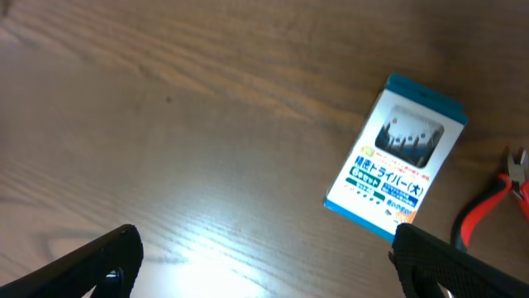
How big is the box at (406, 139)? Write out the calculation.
Real size ≈ 14.6 cm
Edge pixels: (360, 224), (433, 90)
Size in pixels = √((433 − 360)² + (224 − 90)²) = 153 px
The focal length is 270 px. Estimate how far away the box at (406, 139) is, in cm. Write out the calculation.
Depth = focal length × real size ÷ size in pixels = 270 × 14.6 ÷ 153 = 25.8 cm
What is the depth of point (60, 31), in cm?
32.6
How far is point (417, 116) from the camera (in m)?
0.242
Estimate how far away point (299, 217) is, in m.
0.272
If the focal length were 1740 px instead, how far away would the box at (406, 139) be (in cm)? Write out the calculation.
Depth = focal length × real size ÷ size in pixels = 1740 × 14.6 ÷ 153 = 166.0 cm
